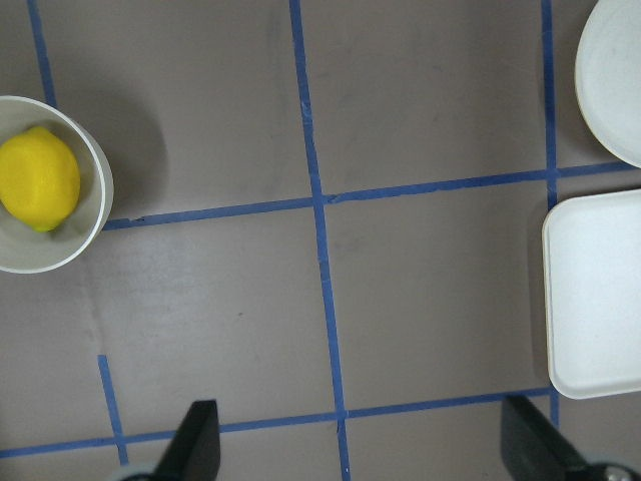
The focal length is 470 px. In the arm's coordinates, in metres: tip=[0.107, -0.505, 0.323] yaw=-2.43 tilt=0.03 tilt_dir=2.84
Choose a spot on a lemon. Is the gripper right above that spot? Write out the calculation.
Lemon: pixel (38, 165)
Spot straight below the gripper: (329, 253)
Gap right in the image ≈ -0.252 m
Gap up in the image ≈ 0.094 m
Image right, in the arm's axes = (cos(yaw), sin(yaw)) = (cos(-2.43), sin(-2.43)) = (-0.757, -0.653)
Image up, in the arm's axes = (-sin(yaw), cos(yaw)) = (0.653, -0.757)
Move = gap right · image right + gap up · image up = -0.252 · (-0.757, -0.653) + 0.094 · (0.653, -0.757) = (0.252, 0.093) m
Goal = tip + move = (0.107, -0.505) + (0.252, 0.093) = (0.359, -0.412) m
Length of the move = √(0.252² + 0.093²) = 0.269 m
Lined up (within 0.02 m)? 0.269 ≥ 0.02, so no
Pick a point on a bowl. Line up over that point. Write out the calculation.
Bowl: pixel (30, 251)
Spot straight below the gripper: (329, 253)
Gap right in the image ≈ -0.280 m
Gap up in the image ≈ 0.017 m
Image right, in the arm's axes = (cos(yaw), sin(yaw)) = (cos(-2.43), sin(-2.43)) = (-0.757, -0.653)
Image up, in the arm's axes = (-sin(yaw), cos(yaw)) = (0.653, -0.757)
Move = gap right · image right + gap up · image up = -0.280 · (-0.757, -0.653) + 0.017 · (0.653, -0.757) = (0.223, 0.170) m
Goal = tip + move = (0.107, -0.505) + (0.223, 0.170) = (0.330, -0.335) m
Length of the move = √(0.223² + 0.170²) = 0.280 m
Already lined up (within 0.02 m)? 0.280 ≥ 0.02, so no
